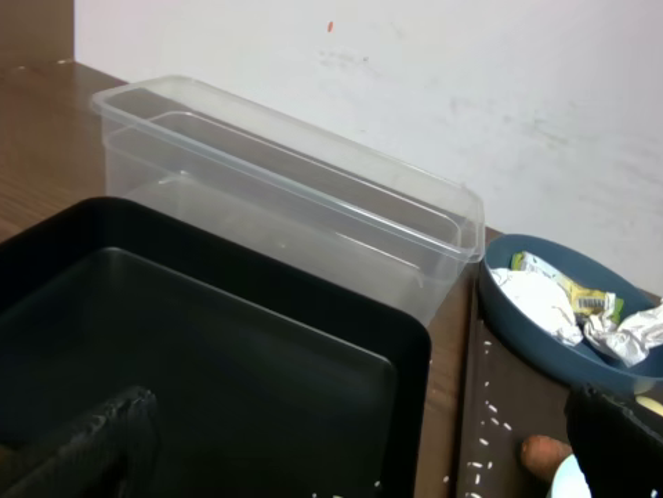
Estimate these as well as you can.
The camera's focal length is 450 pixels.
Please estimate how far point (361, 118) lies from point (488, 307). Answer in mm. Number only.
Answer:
310
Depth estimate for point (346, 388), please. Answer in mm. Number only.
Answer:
308
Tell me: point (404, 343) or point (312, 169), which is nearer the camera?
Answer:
point (404, 343)
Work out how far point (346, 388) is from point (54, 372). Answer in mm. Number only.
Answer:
175
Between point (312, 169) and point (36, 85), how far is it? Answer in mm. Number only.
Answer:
379
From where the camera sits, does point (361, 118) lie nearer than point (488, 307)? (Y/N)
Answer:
N
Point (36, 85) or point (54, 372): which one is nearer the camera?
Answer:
point (54, 372)
